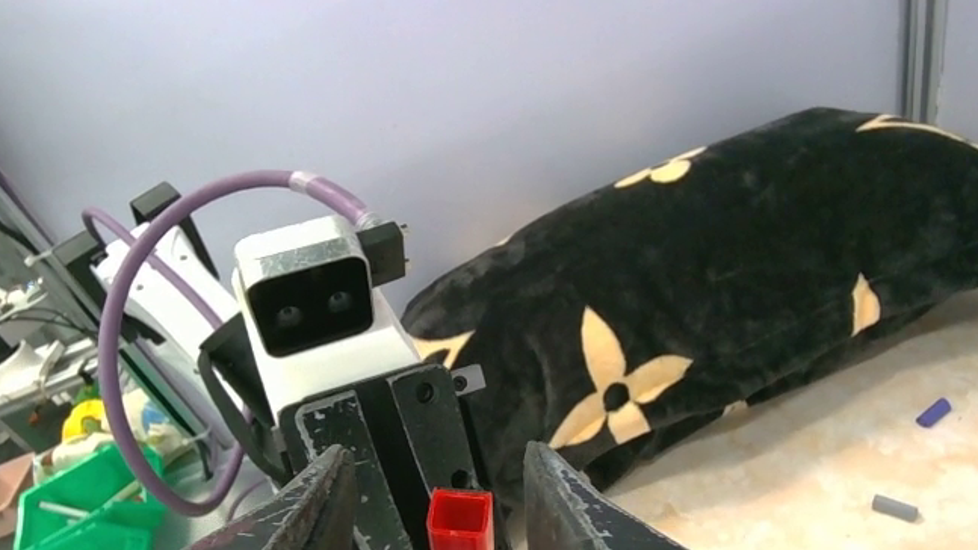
How far off is the red cap @ (460, 517) from the hand's fingertips?
about 0.016 meters
